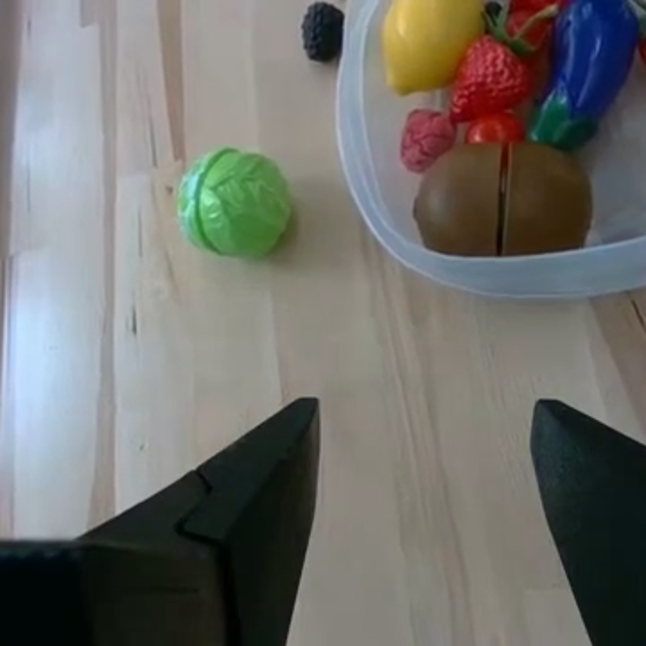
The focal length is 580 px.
**How much more forward travel do the fingers need to be level with the lemon @ (429,42)?
A) 17 cm B) 32 cm C) 62 cm D) 9 cm**
A) 17 cm

**Needed: the hand-frame displacement taking the fingertips to the brown kiwi @ (505,200).
A) right by 3 cm, down by 3 cm, forward by 11 cm B) right by 3 cm, up by 3 cm, forward by 11 cm C) left by 3 cm, up by 3 cm, forward by 11 cm D) left by 3 cm, down by 3 cm, forward by 11 cm**
B) right by 3 cm, up by 3 cm, forward by 11 cm

